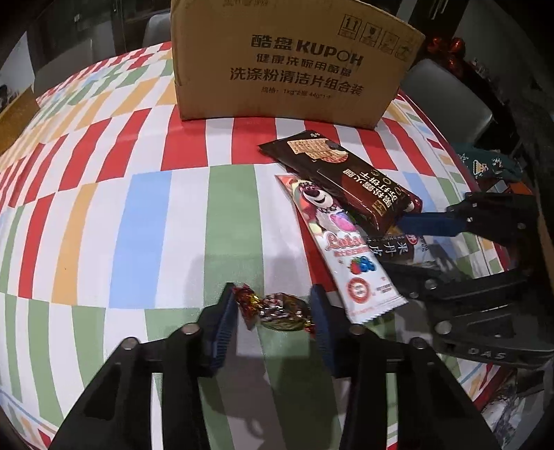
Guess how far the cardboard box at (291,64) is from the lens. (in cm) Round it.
Roughly 16 cm from the viewpoint.
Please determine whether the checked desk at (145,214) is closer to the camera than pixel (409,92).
yep
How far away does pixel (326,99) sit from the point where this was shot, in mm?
195 mm.
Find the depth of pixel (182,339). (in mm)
About 67 mm from the camera.
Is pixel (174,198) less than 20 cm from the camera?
yep
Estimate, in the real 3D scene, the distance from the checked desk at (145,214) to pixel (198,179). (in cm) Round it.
5 cm or so.
